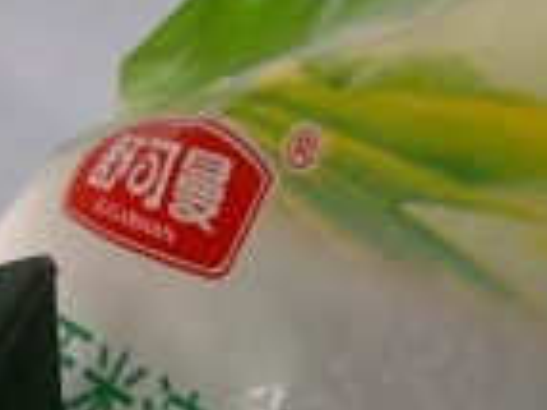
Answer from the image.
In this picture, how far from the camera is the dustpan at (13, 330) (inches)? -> Dustpan not found
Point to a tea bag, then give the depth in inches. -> Can't see any tea bag
